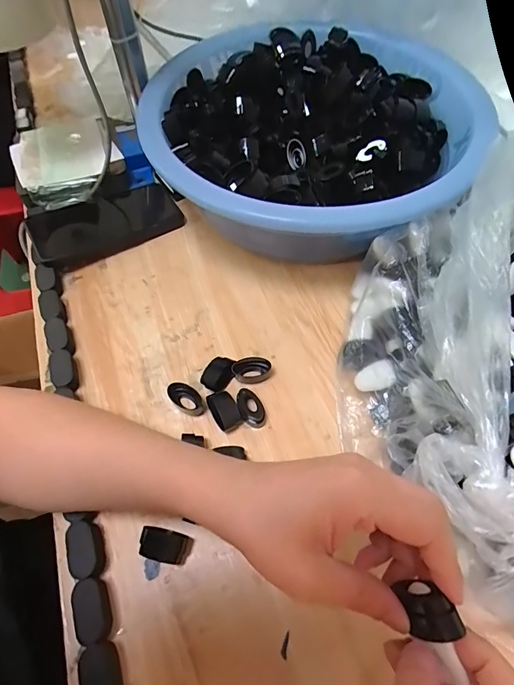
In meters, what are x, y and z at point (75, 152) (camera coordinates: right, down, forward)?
(-0.248, -0.260, 0.529)

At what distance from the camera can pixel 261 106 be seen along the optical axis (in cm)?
48.7

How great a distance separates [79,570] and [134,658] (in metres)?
0.066

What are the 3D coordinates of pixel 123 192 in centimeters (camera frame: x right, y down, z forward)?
(-16.7, -18.9, 48.6)

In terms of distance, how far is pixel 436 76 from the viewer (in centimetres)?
45.3

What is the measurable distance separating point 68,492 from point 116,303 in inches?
8.12

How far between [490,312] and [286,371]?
6.83 inches

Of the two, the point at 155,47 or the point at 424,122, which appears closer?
the point at 424,122

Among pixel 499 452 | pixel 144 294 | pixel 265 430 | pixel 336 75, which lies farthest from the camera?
pixel 336 75

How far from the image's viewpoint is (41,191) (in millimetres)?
436

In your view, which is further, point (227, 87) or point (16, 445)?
point (227, 87)

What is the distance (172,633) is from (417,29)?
690mm

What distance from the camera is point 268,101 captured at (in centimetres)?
49.7

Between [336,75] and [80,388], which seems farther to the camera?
[336,75]

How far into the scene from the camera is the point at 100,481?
237mm

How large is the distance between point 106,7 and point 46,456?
59.0 centimetres

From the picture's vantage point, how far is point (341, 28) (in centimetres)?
48.7

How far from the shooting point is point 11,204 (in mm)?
836

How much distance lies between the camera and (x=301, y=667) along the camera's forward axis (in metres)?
0.247

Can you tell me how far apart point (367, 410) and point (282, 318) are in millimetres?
124

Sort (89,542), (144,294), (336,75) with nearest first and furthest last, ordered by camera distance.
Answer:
1. (89,542)
2. (144,294)
3. (336,75)

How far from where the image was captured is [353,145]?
0.433 m

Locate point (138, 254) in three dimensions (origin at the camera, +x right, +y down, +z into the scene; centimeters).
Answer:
(-13.6, -10.1, 44.5)
